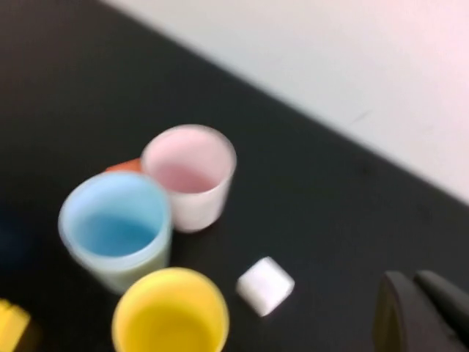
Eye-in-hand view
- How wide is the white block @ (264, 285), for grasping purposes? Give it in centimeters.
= 4.1
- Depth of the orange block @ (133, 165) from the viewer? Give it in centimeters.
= 46.7
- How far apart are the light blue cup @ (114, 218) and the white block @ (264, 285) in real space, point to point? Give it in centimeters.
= 14.8
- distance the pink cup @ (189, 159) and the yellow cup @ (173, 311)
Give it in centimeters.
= 15.3
